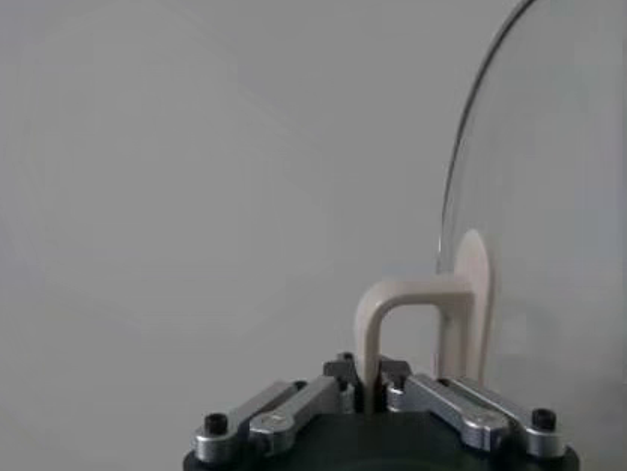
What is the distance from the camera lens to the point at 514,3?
516mm

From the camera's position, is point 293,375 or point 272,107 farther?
point 293,375

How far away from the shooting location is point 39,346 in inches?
28.04

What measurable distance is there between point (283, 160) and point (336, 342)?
0.246 metres

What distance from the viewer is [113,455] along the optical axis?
29.25 inches

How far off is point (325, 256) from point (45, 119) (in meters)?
0.382

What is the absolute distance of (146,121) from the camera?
0.608m

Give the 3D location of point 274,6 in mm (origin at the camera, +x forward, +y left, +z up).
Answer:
(554, 42, 252)

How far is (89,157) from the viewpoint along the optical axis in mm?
628

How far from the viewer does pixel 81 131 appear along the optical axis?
2.039 ft

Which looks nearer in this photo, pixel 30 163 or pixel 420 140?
pixel 420 140

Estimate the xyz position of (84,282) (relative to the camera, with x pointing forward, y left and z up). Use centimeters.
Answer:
(67.6, 30.6, -6.3)

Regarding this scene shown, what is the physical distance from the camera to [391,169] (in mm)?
583

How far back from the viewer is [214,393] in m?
0.700

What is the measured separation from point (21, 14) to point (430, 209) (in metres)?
0.529

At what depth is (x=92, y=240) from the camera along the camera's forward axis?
65.8 cm

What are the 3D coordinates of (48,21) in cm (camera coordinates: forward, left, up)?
(59.1, 30.6, 24.7)

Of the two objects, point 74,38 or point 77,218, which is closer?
point 74,38

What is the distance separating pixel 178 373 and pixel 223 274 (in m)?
0.167

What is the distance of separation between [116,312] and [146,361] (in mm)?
81

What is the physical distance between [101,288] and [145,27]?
0.335 meters
